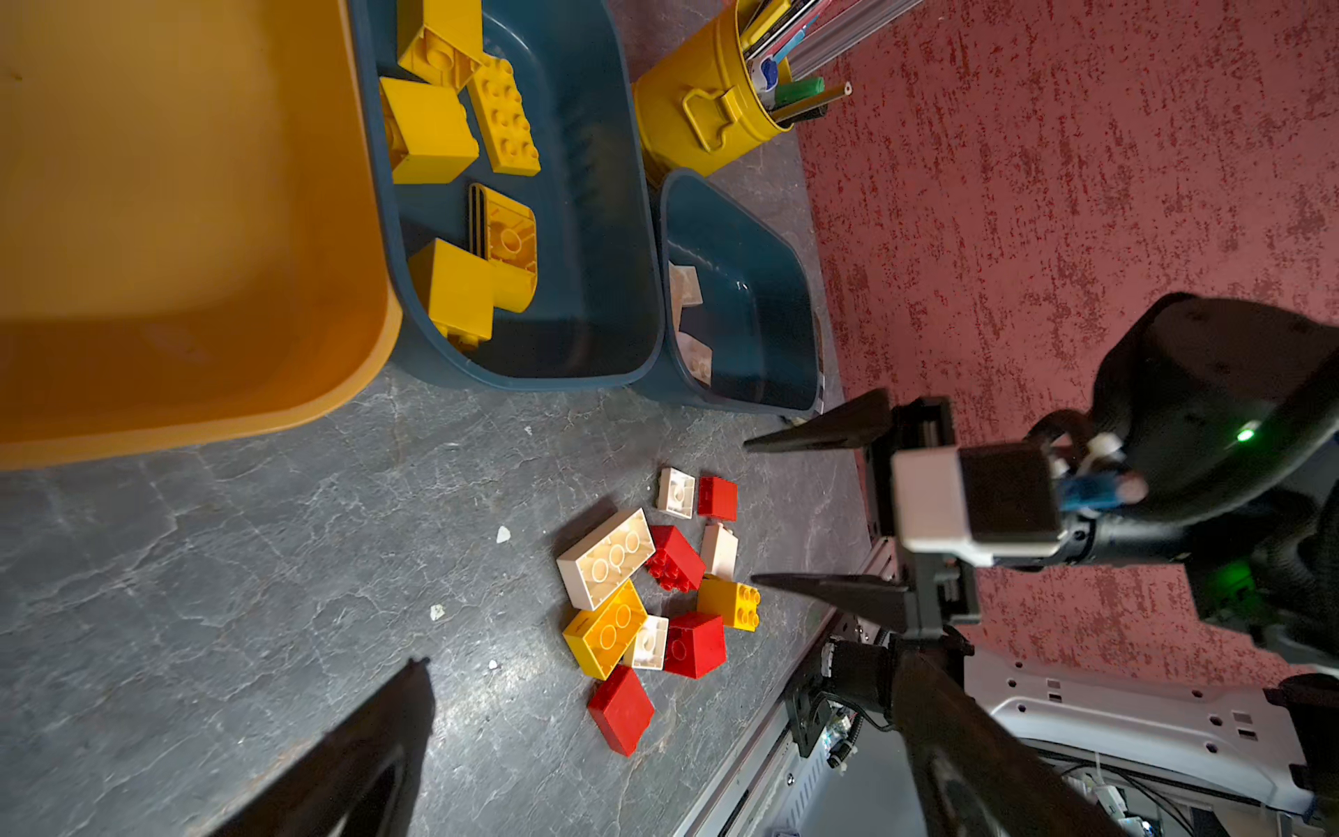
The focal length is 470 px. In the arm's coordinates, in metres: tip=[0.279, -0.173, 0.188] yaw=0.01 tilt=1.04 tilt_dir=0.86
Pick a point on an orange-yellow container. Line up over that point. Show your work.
Orange-yellow container: pixel (704, 120)
Spot straight below the gripper: (353, 608)
Gap right in the picture: about 0.166 m
Gap up in the picture: about 0.315 m
Picture right, in the arm's axes = (cos(yaw), sin(yaw)) = (cos(0.01), sin(0.01)) = (1.000, 0.010)
Picture up, in the arm's axes = (-sin(yaw), cos(yaw)) = (-0.010, 1.000)
Move = gap right * picture right + gap up * picture up = 0.166 * (1.000, 0.010) + 0.315 * (-0.010, 1.000) = (0.163, 0.317) m
Goal = tip + move = (0.279, -0.173) + (0.163, 0.317) = (0.442, 0.144) m
Length of the move = sqrt(0.163^2 + 0.317^2) = 0.356 m
Already lined up (within 0.02 m)? 0.356 >= 0.02, so no
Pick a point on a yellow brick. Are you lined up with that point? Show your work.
Yellow brick: pixel (727, 600)
Spot straight below the gripper: (353, 608)
Gap right in the picture: about 0.258 m
Gap up in the picture: about -0.017 m
Picture right, in the arm's axes = (cos(yaw), sin(yaw)) = (cos(0.01), sin(0.01)) = (1.000, 0.010)
Picture up, in the arm's axes = (-sin(yaw), cos(yaw)) = (-0.010, 1.000)
Move = gap right * picture right + gap up * picture up = 0.258 * (1.000, 0.010) + (-0.017) * (-0.010, 1.000) = (0.258, -0.014) m
Goal = tip + move = (0.279, -0.173) + (0.258, -0.014) = (0.537, -0.187) m
Length of the move = sqrt(0.258^2 + (-0.014)^2) = 0.258 m
Lined up (within 0.02 m)? 0.258 >= 0.02, so no
